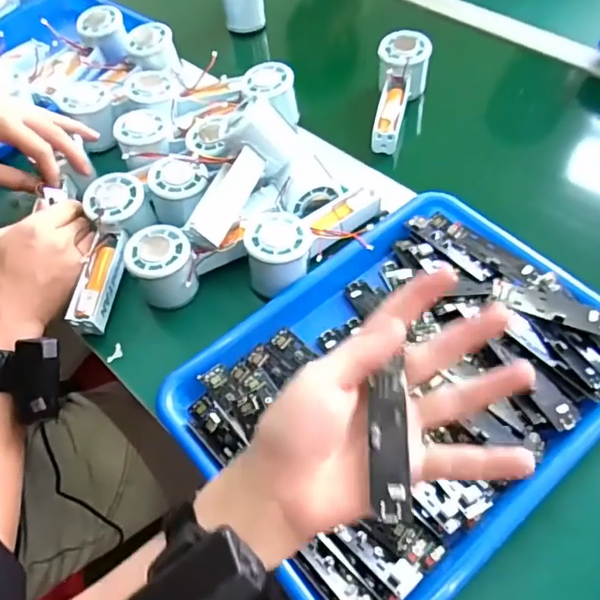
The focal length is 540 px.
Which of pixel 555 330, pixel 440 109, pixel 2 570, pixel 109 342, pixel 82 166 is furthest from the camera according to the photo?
pixel 440 109

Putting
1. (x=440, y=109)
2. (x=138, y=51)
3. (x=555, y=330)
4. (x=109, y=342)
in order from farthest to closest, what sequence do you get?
1. (x=440, y=109)
2. (x=138, y=51)
3. (x=109, y=342)
4. (x=555, y=330)

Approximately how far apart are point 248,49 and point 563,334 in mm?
614

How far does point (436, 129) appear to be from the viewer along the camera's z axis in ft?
4.236

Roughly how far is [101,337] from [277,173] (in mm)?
225

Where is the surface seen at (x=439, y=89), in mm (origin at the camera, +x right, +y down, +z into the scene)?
(324, -488, 1254)

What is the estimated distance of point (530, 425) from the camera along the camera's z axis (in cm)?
39.9

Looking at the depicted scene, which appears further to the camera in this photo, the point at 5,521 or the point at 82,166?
the point at 82,166

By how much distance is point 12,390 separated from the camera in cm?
45.0

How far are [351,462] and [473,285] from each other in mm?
244

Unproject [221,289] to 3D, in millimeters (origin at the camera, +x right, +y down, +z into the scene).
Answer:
(-75, -10, 520)

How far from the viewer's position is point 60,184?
0.549m

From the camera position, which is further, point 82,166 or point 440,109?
point 440,109

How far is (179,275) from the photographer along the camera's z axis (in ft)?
1.571

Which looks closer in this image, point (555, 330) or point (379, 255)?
point (555, 330)

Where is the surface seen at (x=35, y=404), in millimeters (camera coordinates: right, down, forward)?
(-217, 85, 444)

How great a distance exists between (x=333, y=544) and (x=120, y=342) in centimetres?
25.9

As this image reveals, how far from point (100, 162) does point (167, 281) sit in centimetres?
23.2

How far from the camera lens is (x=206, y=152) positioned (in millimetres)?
537

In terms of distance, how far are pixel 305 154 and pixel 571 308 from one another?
287mm

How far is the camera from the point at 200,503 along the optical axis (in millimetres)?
293

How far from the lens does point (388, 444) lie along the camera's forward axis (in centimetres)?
28.5

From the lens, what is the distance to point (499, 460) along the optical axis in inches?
10.47
